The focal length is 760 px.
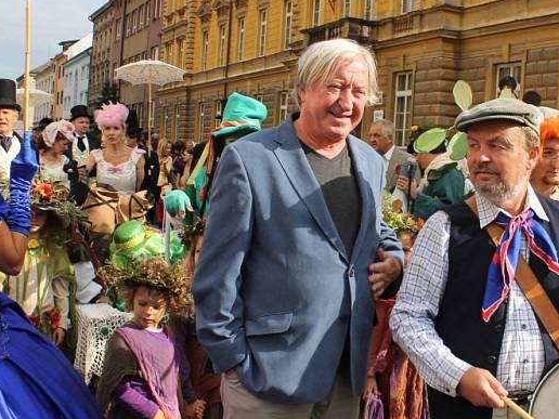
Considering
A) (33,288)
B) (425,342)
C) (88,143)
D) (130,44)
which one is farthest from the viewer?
(130,44)

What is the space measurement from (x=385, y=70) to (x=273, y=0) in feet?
37.6

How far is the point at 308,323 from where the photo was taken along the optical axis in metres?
2.44

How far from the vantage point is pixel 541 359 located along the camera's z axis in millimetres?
2359

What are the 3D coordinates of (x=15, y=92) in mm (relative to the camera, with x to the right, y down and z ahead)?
(-2292, -1024, 6827)

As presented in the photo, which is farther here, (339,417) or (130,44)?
(130,44)

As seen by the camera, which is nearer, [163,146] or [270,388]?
[270,388]

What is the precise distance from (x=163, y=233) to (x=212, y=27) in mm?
36954

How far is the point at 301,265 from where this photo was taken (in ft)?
8.03

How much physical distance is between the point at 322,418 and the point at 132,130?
7.08 metres

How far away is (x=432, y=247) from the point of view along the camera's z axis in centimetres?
240

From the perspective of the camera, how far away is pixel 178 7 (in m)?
45.4

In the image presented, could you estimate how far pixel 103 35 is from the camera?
69397 mm

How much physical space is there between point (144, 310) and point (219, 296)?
1143 millimetres

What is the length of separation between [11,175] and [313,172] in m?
1.15

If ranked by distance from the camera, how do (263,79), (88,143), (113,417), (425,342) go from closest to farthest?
(425,342)
(113,417)
(88,143)
(263,79)

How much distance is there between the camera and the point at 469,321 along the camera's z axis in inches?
92.7

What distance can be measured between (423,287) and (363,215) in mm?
341

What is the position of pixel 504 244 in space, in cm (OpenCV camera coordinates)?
(70, 11, 235)

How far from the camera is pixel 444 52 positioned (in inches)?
815

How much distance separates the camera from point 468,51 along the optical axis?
20.4m

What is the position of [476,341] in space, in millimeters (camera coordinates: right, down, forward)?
(607, 409, 2342)

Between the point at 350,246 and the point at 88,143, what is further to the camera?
the point at 88,143
